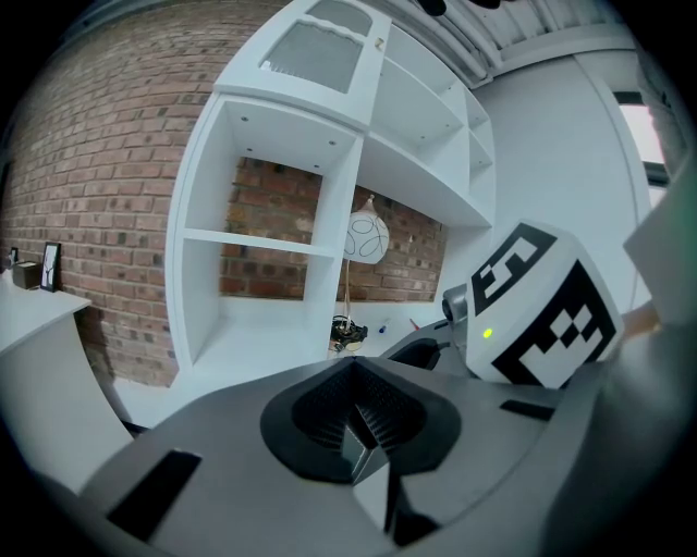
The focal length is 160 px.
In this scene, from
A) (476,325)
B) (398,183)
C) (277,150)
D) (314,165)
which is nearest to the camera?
(476,325)

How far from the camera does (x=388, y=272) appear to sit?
0.755 meters

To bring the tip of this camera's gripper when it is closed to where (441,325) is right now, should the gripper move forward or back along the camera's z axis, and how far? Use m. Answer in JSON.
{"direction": "forward", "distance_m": 0.029}

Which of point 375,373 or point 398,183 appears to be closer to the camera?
point 375,373

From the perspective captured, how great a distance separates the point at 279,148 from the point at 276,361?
1.628 ft

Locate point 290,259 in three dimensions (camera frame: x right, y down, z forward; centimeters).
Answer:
(-21.4, -5.6, 55.2)

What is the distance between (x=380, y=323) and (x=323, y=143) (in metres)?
0.627

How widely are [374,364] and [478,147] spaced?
2.955 ft

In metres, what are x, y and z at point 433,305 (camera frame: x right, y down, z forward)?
(0.456, 0.165, 0.850)

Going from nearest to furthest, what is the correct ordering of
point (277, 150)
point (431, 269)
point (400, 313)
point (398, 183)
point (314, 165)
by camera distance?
1. point (277, 150)
2. point (314, 165)
3. point (398, 183)
4. point (400, 313)
5. point (431, 269)

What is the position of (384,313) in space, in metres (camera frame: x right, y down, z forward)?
(0.143, 0.165, 0.689)

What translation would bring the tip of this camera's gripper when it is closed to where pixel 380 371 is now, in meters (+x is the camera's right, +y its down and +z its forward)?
(0.008, 0.001, -0.026)

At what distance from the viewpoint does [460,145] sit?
1.475 ft

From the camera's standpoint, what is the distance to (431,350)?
12.3 cm

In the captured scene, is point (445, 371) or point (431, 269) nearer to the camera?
point (445, 371)

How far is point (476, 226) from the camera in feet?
2.183

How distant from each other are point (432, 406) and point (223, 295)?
2.048ft

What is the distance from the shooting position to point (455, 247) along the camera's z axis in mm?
764

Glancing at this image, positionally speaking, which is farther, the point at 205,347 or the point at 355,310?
the point at 355,310

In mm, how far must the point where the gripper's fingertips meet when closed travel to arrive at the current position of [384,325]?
549

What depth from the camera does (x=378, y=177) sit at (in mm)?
462

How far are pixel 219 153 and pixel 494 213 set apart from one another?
3.210 ft

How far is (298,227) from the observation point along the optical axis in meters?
0.544

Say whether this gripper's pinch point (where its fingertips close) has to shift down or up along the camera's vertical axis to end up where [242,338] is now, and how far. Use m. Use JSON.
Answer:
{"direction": "down", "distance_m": 0.104}

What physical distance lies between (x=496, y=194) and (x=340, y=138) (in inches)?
29.88

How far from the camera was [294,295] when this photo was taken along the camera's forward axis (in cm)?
58.0

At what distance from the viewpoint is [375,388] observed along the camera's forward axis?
0.263ft
